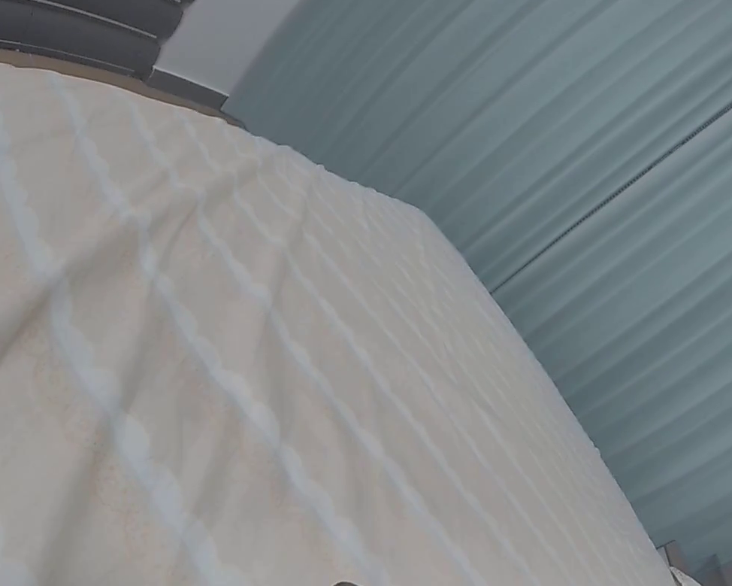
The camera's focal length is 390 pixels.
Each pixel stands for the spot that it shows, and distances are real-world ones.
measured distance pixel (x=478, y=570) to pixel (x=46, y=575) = 0.300m.
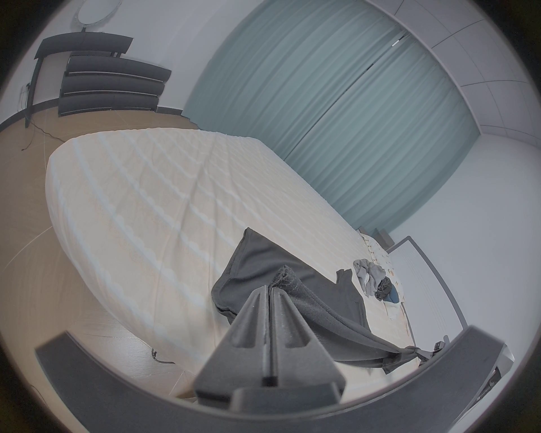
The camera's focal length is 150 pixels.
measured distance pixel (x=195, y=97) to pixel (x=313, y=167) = 1.945m.
